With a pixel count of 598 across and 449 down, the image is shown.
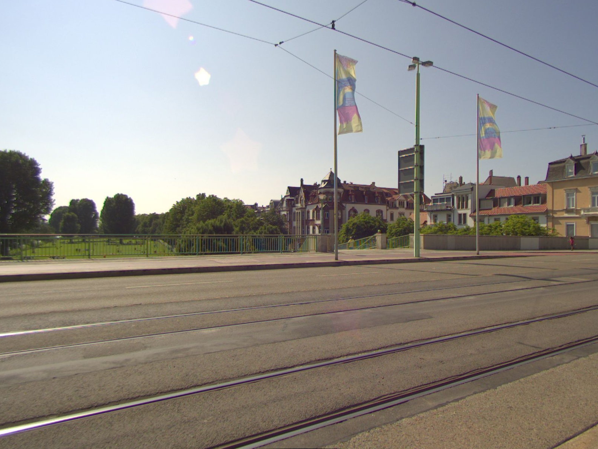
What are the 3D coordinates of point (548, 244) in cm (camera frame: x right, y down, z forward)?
(2316, 180, 3373)

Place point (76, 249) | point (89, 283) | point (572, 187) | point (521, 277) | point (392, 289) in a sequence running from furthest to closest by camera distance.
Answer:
point (572, 187) > point (76, 249) > point (521, 277) > point (89, 283) > point (392, 289)

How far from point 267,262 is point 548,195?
1872 inches

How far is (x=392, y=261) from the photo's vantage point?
18.1 metres

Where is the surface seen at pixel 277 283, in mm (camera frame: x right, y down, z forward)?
(-569, 1552, 10031)

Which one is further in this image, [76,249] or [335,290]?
[76,249]

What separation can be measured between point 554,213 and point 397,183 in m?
37.0

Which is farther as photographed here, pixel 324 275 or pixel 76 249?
pixel 76 249

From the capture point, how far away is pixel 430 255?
20.5 metres

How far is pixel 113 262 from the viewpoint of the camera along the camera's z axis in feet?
46.1

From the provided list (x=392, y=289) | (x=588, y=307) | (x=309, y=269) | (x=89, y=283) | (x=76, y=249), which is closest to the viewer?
(x=588, y=307)

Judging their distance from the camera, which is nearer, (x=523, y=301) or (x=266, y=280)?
(x=523, y=301)

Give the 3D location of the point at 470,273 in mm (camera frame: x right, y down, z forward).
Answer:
(5497, 1506, 11667)

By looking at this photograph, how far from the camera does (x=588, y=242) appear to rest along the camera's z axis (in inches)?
1432

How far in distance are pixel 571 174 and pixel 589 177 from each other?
6.26 ft

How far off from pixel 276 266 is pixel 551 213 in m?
46.9

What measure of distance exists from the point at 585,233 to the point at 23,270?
44544mm

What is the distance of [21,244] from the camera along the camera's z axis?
51.4 feet

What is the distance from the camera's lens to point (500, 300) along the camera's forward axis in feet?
24.1

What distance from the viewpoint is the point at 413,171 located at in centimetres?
2071

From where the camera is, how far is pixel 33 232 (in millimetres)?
15881

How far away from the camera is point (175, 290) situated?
900cm

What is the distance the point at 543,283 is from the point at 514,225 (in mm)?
33237
